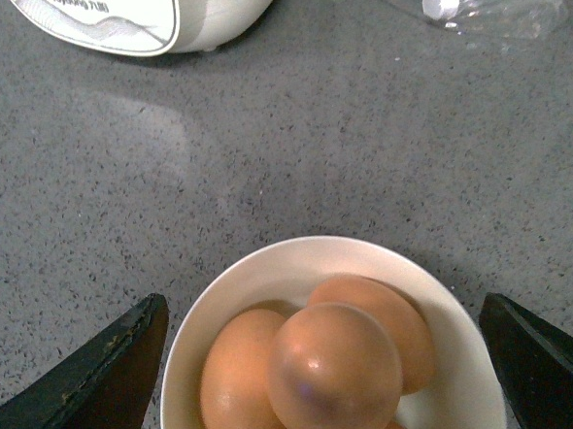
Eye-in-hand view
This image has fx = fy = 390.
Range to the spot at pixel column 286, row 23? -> 33.3 cm.
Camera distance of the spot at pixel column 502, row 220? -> 22.1 cm.
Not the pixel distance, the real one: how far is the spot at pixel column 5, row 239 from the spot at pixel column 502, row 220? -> 29.0 cm.
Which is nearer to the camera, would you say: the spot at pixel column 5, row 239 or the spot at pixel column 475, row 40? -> The spot at pixel column 5, row 239.
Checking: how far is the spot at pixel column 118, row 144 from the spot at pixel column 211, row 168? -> 7.0 cm.
